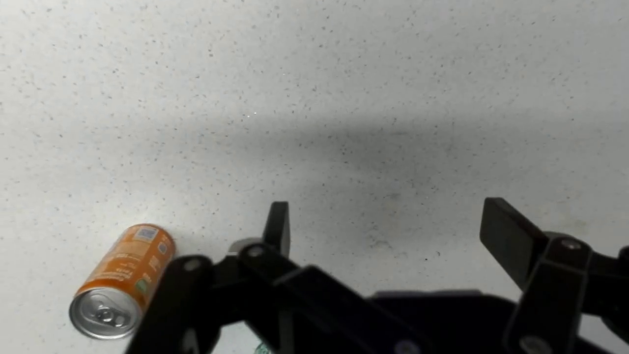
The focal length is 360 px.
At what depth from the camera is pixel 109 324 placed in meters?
0.292

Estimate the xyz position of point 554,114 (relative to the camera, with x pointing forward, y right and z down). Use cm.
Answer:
(38.7, 25.5, -6.3)

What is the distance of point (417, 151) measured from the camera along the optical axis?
383mm

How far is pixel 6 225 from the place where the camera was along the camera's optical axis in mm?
357

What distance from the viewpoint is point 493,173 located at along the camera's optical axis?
404 mm

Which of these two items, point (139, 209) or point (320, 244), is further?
point (320, 244)

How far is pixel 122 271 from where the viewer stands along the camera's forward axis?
0.299 metres

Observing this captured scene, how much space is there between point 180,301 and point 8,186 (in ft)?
1.201

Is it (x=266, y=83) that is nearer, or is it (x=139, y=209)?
(x=266, y=83)

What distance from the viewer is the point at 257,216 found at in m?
0.387

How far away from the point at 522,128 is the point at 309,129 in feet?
0.757

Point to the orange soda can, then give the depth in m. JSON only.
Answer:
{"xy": [123, 276], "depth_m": 0.295}

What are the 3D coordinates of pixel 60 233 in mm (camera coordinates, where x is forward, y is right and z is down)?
(367, -264, 62)

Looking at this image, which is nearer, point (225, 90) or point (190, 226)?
point (225, 90)

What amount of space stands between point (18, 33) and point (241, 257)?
333mm

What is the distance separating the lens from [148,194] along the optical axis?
1.197 feet

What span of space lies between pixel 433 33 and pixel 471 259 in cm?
27.1

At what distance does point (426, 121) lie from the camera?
373 mm
